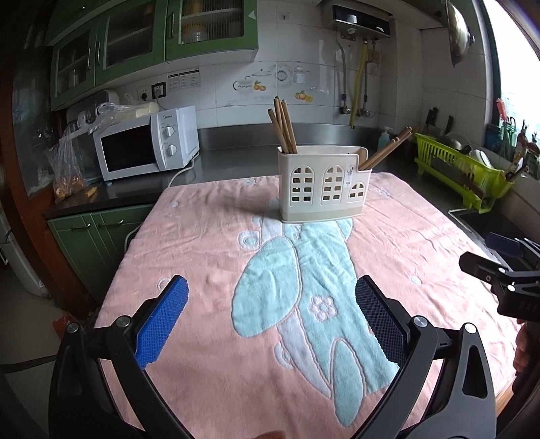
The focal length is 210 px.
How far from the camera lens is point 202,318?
0.239m

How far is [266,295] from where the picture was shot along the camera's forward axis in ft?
0.901

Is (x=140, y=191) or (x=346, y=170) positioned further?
(x=140, y=191)

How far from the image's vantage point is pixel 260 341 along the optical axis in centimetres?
21.6

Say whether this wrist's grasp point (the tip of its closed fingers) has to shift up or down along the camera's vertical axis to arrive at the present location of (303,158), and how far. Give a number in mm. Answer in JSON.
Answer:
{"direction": "up", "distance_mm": 140}

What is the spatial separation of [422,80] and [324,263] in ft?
4.389

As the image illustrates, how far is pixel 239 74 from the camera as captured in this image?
2.917ft

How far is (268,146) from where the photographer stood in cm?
105.1

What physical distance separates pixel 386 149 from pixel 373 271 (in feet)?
0.761

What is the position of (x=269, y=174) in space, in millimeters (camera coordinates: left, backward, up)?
(9, -689, 148)

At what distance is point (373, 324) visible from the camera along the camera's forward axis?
85mm

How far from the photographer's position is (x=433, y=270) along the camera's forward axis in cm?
28.7

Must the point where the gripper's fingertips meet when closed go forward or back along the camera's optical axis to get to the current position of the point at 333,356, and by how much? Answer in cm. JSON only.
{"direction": "forward", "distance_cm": 6.4}

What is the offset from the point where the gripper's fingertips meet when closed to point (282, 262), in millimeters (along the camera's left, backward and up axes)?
(-16, -198, -37)

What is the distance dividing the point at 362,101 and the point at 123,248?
1457 millimetres

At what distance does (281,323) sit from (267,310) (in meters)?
0.026

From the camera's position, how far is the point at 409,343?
0.186 feet

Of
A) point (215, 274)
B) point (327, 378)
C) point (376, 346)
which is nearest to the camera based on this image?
point (327, 378)

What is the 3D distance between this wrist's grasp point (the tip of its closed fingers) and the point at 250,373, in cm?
14.5

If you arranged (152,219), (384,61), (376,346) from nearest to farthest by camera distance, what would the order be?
1. (376,346)
2. (152,219)
3. (384,61)

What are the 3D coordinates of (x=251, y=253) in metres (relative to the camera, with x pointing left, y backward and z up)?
(0.035, -0.348, -0.059)

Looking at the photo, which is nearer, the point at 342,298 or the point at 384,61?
the point at 342,298

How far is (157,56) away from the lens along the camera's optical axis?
53.0 centimetres

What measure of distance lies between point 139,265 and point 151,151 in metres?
0.575

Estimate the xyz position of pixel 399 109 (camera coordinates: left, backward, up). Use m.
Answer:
(-0.738, -0.921, 0.632)

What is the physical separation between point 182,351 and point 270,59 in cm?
120.1

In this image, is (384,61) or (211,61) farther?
(384,61)
